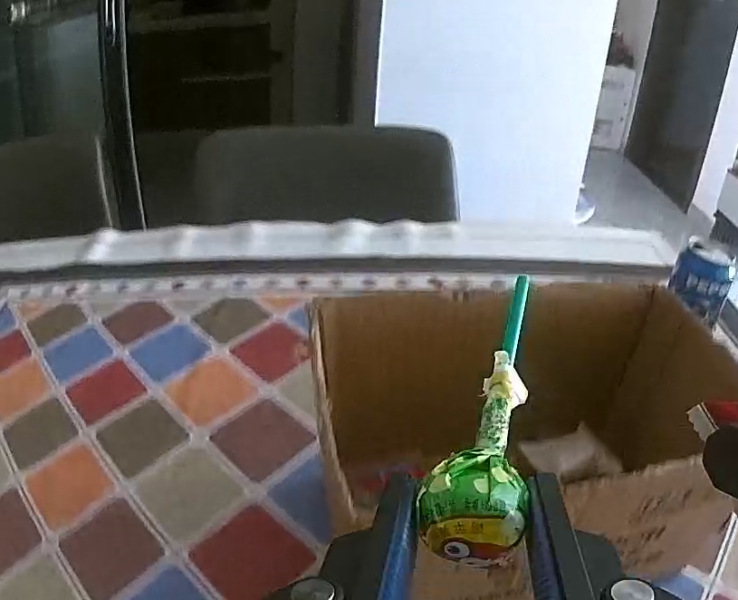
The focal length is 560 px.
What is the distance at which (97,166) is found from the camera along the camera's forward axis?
2.628 feet

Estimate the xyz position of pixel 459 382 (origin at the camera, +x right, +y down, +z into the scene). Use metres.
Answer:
(0.059, 0.054, 0.358)

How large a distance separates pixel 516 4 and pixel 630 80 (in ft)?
7.960

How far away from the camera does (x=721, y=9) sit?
8.027 ft

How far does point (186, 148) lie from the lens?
9.984ft

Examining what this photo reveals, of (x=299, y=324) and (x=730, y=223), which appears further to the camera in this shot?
(x=730, y=223)

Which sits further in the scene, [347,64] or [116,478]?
[347,64]

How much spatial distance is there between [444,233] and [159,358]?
15.45 inches

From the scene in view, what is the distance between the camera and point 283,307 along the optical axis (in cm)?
57.4

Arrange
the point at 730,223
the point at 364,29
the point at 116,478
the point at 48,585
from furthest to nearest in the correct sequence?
the point at 730,223 > the point at 364,29 > the point at 116,478 > the point at 48,585

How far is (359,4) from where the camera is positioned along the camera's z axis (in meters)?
1.230

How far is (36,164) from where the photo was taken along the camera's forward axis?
30.78 inches

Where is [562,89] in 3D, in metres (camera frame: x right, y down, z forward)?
(0.496, -0.576, 1.355)

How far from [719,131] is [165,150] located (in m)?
2.998

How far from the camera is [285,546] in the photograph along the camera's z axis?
34.4cm

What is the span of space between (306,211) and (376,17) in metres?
0.762

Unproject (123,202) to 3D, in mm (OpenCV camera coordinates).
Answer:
(-766, -306, 1591)

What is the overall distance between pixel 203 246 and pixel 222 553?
0.429 metres

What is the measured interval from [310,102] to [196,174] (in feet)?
3.135

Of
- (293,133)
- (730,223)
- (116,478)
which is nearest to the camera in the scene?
(116,478)

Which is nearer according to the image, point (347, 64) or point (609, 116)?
point (347, 64)

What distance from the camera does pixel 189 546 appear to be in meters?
0.342

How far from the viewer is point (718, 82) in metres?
2.500
